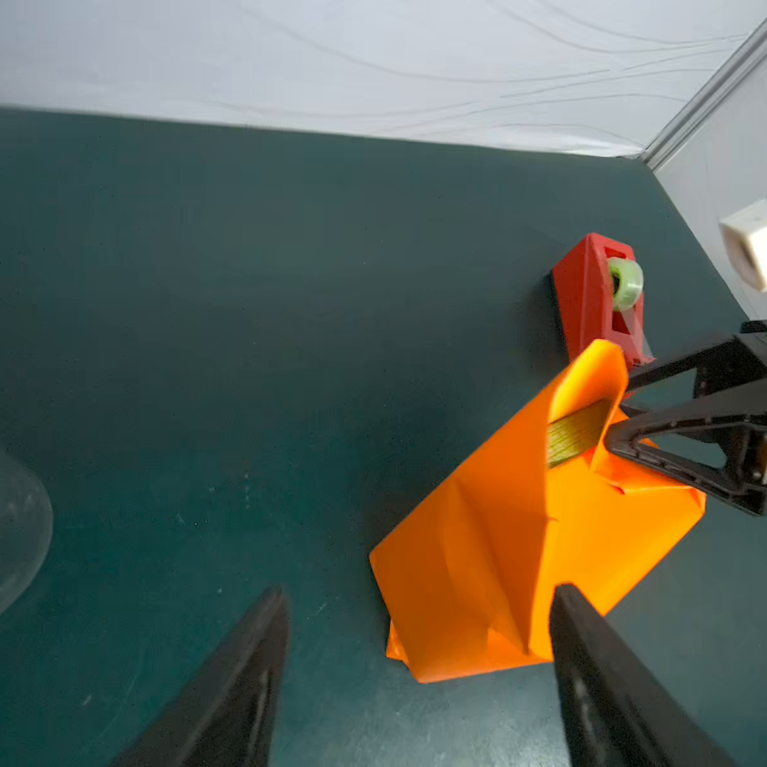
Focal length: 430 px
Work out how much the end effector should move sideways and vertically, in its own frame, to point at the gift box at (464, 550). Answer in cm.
Right: 1.9 centimetres, then down: 5.8 centimetres.

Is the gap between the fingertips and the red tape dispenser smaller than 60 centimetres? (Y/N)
Y.

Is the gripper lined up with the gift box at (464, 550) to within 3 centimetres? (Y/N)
N.

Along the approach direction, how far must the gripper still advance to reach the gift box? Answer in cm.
7.1 centimetres.

